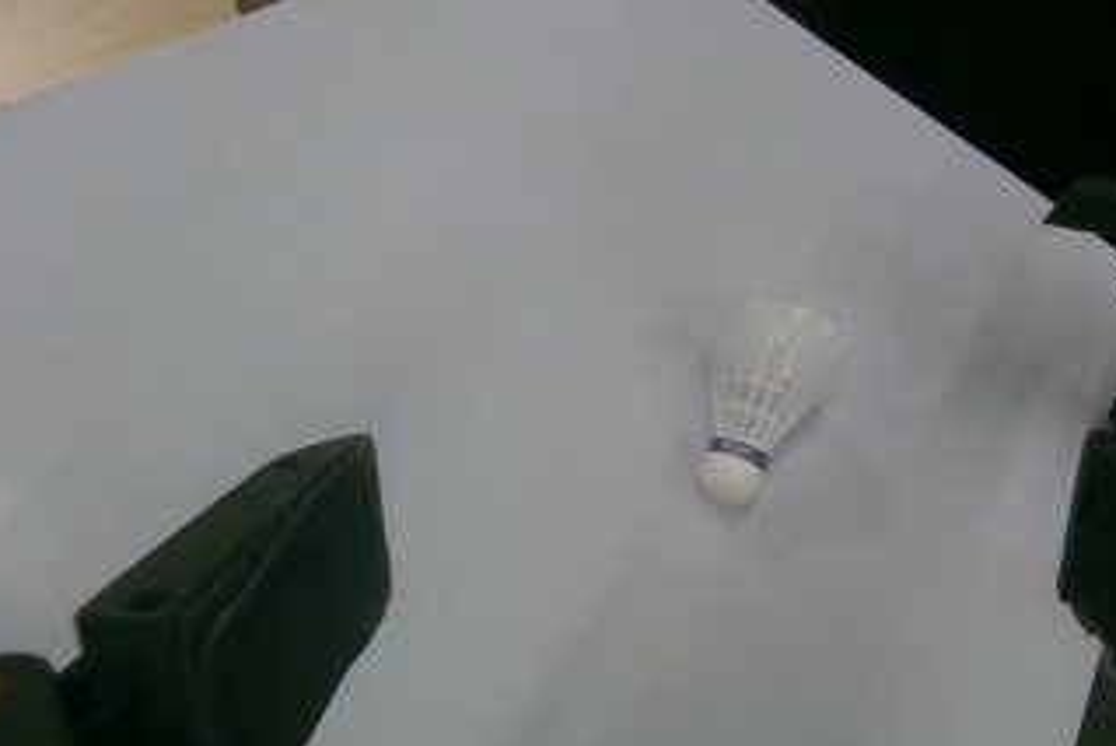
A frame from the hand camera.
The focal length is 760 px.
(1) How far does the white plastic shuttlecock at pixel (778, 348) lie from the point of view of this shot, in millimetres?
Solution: About 300 millimetres.
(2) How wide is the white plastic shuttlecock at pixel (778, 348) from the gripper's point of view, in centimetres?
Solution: About 3.8 centimetres.
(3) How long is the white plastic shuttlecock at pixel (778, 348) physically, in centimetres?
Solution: About 7.6 centimetres.
